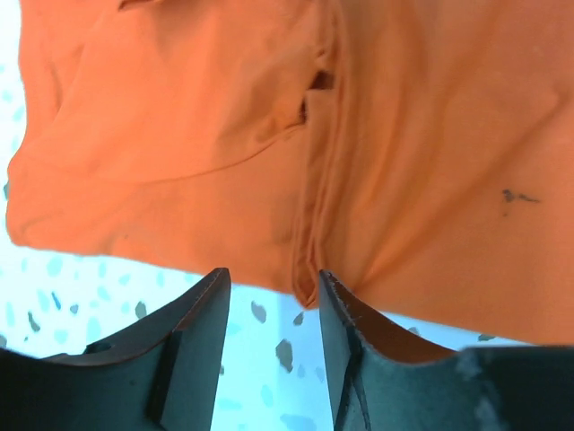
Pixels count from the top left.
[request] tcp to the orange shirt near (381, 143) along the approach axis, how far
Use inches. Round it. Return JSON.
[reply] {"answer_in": 2}
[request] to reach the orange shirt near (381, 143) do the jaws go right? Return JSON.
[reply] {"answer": true}
